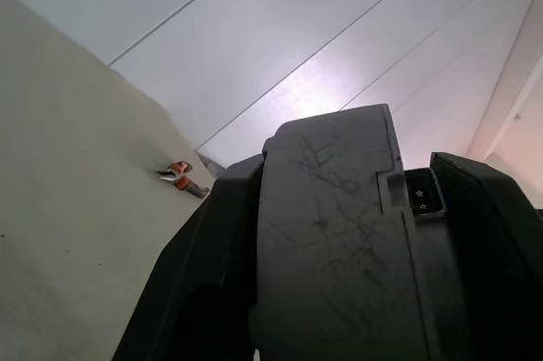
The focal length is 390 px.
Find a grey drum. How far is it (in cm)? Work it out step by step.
Pixel: (334, 240)
Endpoints: (257, 252), (411, 234)
Size in pixels = sqrt((411 - 257)^2 + (252 - 234)^2) = 155 px
Physical size ≈ 2.8 cm
Distance = focal length * physical size / size in pixels = 390 * 2.8 / 155 = 7.0 cm
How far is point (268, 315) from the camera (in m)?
0.065
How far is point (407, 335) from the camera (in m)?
0.060
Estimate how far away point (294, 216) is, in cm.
7.4
